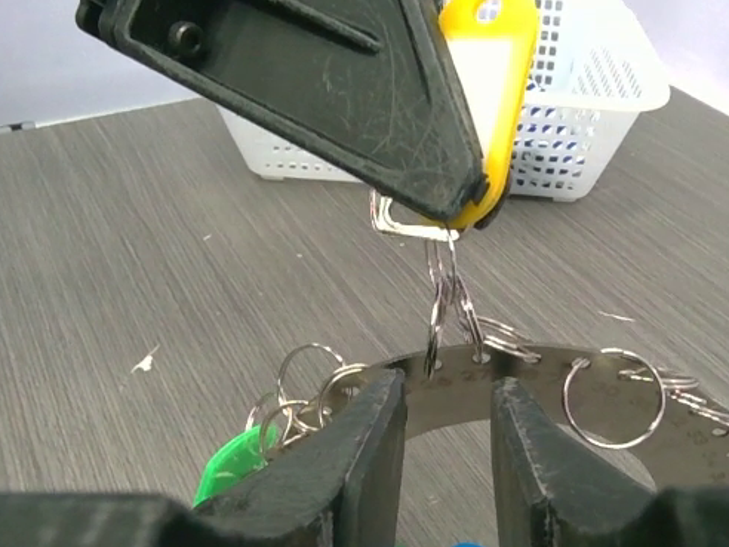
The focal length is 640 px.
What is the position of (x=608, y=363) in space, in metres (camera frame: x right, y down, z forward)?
(0.056, 0.021, 0.139)

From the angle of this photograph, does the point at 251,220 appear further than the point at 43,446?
Yes

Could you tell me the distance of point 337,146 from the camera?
12.9 cm

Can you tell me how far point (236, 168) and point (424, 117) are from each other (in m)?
0.448

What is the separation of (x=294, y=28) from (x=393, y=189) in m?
0.042

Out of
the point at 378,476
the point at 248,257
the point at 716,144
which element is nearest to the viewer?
the point at 378,476

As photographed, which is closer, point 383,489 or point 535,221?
point 383,489

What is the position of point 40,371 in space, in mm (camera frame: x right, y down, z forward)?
(-178, 55, 382)

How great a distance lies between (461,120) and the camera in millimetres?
118

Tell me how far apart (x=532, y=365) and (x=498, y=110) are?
5.7 centimetres

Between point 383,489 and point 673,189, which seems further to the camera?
point 673,189

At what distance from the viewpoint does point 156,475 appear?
0.327m

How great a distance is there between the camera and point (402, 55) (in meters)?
0.124

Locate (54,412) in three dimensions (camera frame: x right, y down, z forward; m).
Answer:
(-0.162, 0.074, 0.359)

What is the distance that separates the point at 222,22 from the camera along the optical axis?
0.146 meters

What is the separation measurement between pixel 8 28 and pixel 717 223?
2.074 ft

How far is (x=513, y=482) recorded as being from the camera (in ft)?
0.303

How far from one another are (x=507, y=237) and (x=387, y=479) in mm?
374

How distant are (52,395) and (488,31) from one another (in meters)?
0.331

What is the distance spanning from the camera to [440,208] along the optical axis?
0.383 ft

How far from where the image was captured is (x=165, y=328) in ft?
1.335

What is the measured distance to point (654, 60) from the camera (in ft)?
1.528

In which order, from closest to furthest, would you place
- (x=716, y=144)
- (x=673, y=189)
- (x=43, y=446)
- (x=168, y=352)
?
1. (x=43, y=446)
2. (x=168, y=352)
3. (x=673, y=189)
4. (x=716, y=144)
